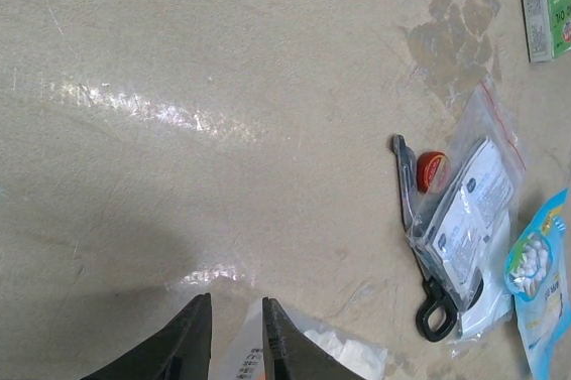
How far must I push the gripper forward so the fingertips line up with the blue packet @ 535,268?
Roughly 0.102 m.

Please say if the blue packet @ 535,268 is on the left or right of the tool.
Right.

